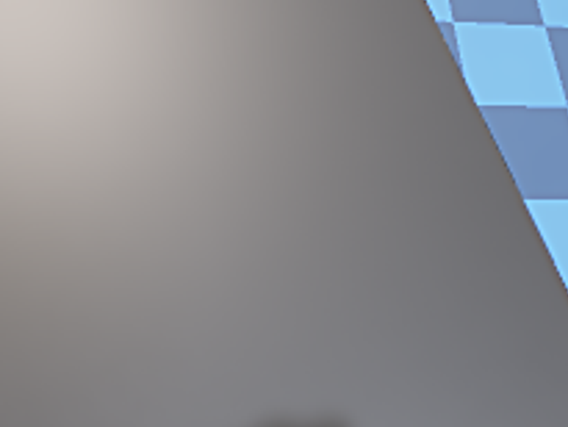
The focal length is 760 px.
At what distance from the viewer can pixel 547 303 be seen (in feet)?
0.54

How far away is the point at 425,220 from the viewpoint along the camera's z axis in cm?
16.9

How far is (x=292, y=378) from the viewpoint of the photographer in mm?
151

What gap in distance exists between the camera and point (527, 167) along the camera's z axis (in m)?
0.24

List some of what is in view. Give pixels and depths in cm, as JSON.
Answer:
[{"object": "box", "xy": [9, 275], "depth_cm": 15.4}]

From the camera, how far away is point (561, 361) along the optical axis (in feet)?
0.52
